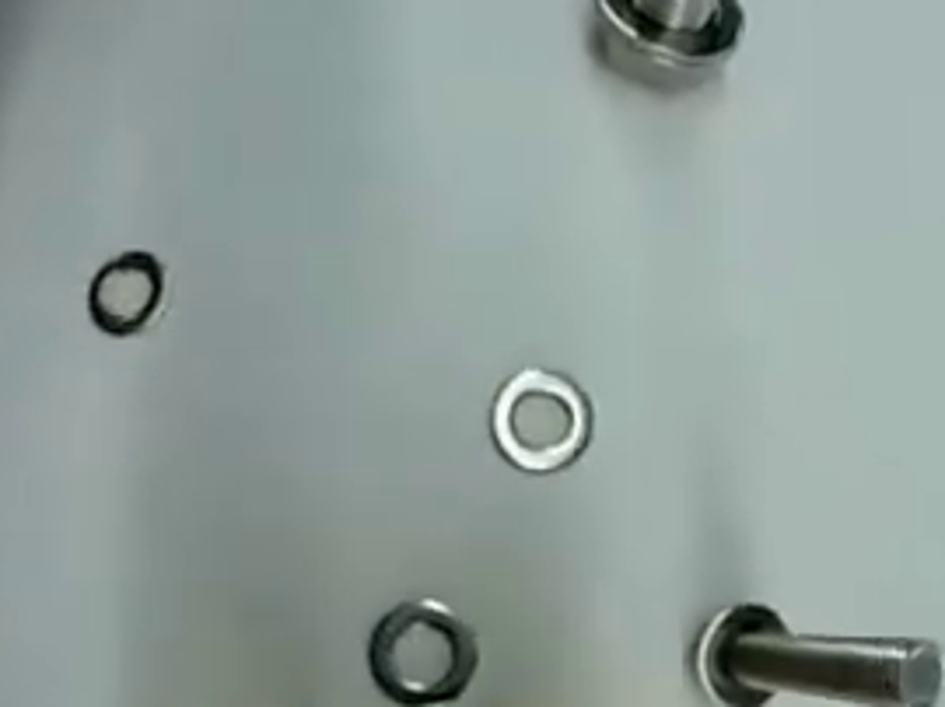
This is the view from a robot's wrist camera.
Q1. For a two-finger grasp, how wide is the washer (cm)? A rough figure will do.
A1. The washer is approximately 2 cm in width.

